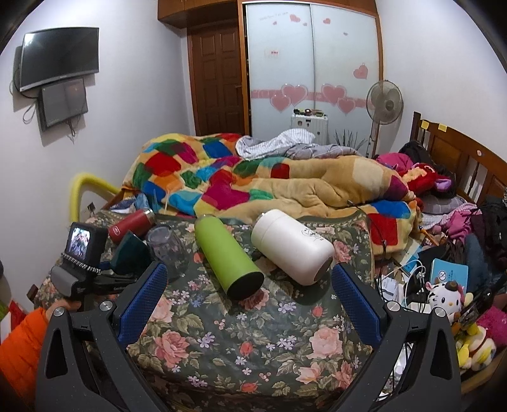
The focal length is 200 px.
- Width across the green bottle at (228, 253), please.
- 6.3 centimeters
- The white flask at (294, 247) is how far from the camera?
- 28.4 centimeters
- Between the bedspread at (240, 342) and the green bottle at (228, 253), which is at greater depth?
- the green bottle
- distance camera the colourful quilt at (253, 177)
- 82.5 centimeters
